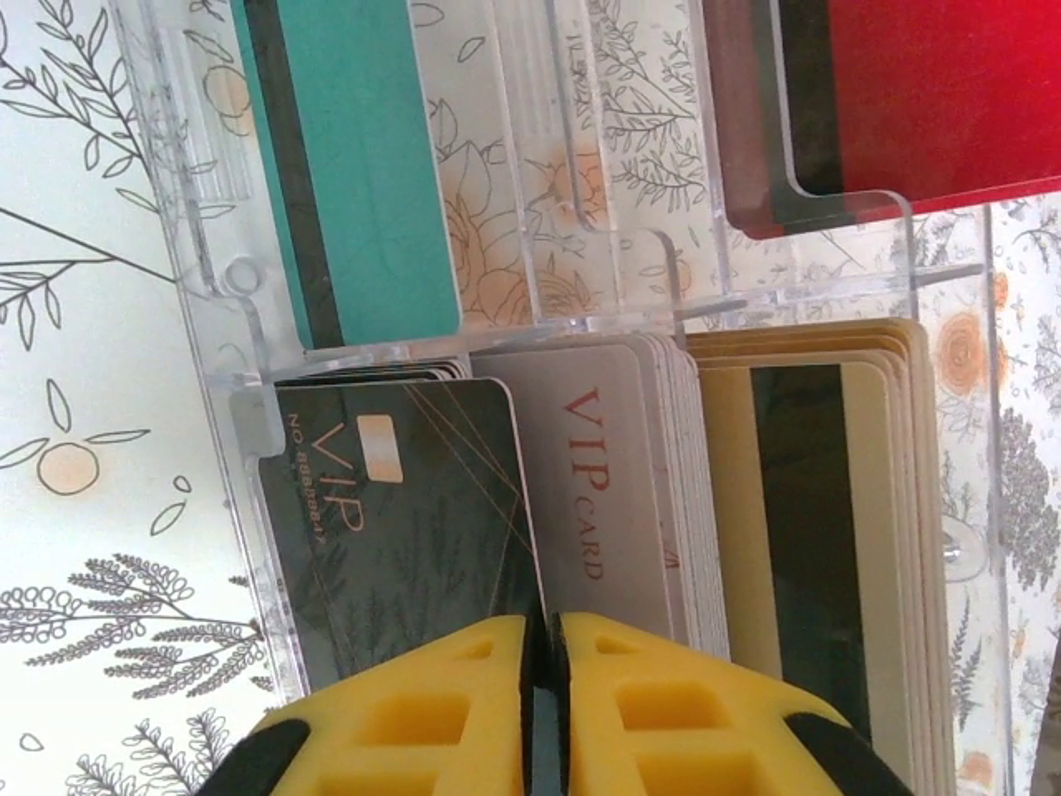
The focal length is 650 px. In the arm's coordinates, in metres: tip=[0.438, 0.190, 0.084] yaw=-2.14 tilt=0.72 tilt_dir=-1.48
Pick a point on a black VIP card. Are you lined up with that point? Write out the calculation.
Black VIP card: pixel (398, 498)
Spot straight below the gripper: (374, 551)
Gap right in the picture ≈ -0.014 m, after correcting for the viewing angle (in raw pixels, the point is right of the landing spot)
Gap up in the picture ≈ 0.021 m
Picture right, in the arm's axes = (cos(yaw), sin(yaw)) = (cos(-2.14), sin(-2.14)) = (-0.539, -0.842)
Picture up, in the arm's axes = (-sin(yaw), cos(yaw)) = (0.842, -0.539)
Move = gap right × picture right + gap up × picture up = -0.014 × (-0.539, -0.842) + 0.021 × (0.842, -0.539) = (0.025, 0.000) m
Goal = tip + move = (0.438, 0.190) + (0.025, 0.000) = (0.463, 0.190) m
Distance to move = √(0.025² + 0.000²) = 0.025 m
Lined up (within 0.02 m)? 0.025 ≥ 0.02, so no
